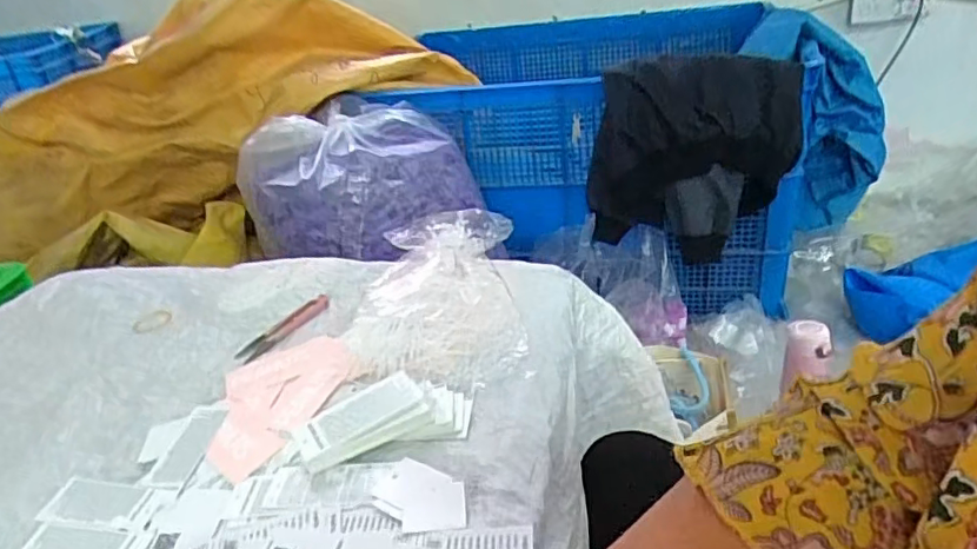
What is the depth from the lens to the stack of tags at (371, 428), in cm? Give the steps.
Opposite edges: (293, 444), (471, 400)
Real size across the view ~ 13.8 cm
Size in the image = sqrt((471 - 293)**2 + (444 - 400)**2) = 183 px
Focal length ~ 660 px
Distance from the camera = focal length * real size / size in the image = 660 * 13.8 / 183 = 49.8 cm
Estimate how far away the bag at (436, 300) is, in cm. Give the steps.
Opposite edges: (342, 337), (527, 337)
Real size across the view ~ 17.9 cm
Size in the image = 527 - 342 = 185 px
Distance from the camera = focal length * real size / size in the image = 660 * 17.9 / 185 = 63.9 cm
